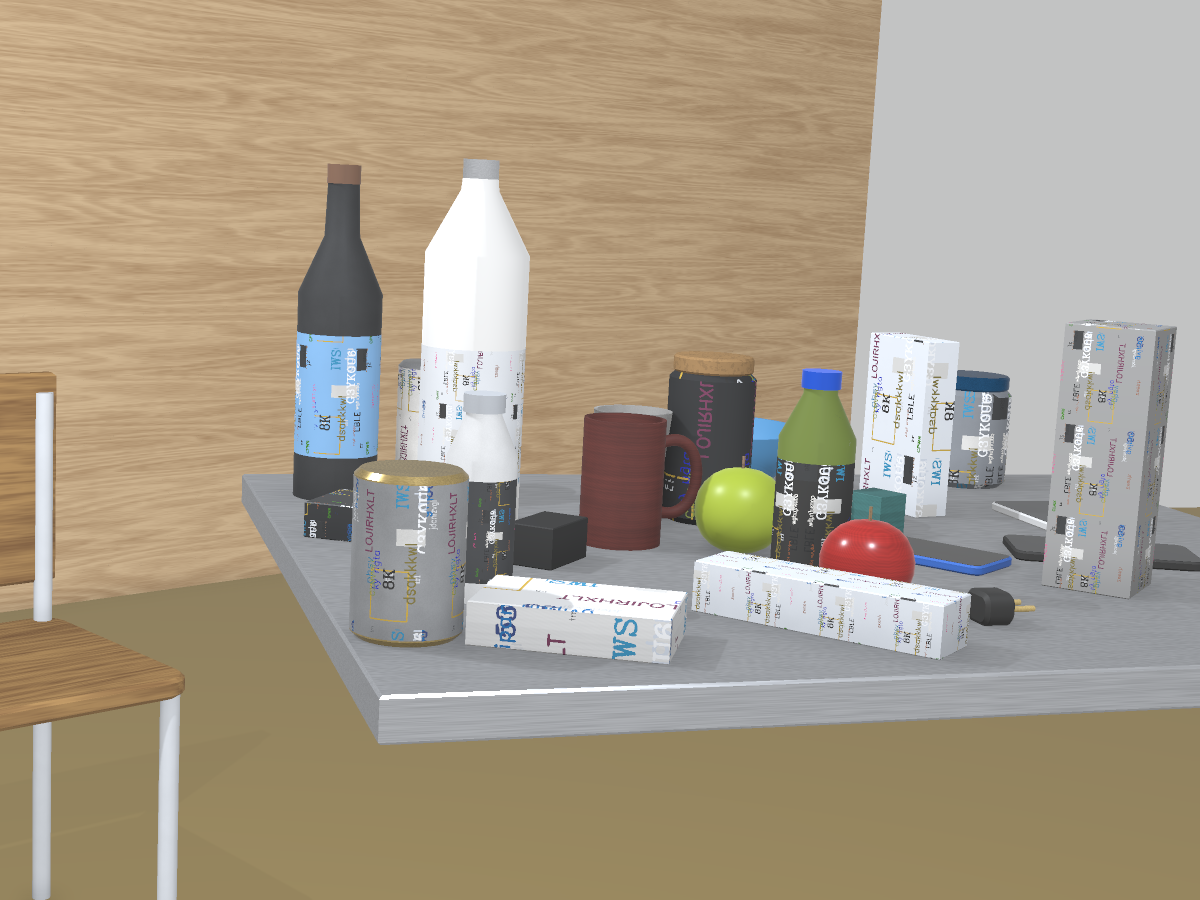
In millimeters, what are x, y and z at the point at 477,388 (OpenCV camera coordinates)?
(-101, -51, 1466)

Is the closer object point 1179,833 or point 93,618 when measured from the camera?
point 1179,833

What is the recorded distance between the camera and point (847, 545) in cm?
127.5

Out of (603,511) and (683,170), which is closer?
(603,511)

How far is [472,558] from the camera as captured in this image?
124.3 cm

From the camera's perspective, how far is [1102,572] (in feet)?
4.535

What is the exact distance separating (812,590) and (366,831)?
2.170m

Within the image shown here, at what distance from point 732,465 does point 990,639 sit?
39.4cm

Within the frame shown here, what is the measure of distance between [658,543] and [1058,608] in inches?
13.11

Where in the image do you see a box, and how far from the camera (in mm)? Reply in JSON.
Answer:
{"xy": [577, 619], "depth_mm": 1123}

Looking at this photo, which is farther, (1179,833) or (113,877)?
(1179,833)

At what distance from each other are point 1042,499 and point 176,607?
10.984 feet

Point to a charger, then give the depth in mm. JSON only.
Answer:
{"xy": [994, 606], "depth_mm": 1256}

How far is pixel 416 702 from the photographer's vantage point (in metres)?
1.027

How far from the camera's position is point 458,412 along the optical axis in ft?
4.819

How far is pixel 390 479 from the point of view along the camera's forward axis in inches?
43.66

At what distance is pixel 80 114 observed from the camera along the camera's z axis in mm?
4550

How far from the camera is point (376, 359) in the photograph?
160.4 centimetres

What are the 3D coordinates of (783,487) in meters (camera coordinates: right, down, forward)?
(0.138, 0.028, 1.333)
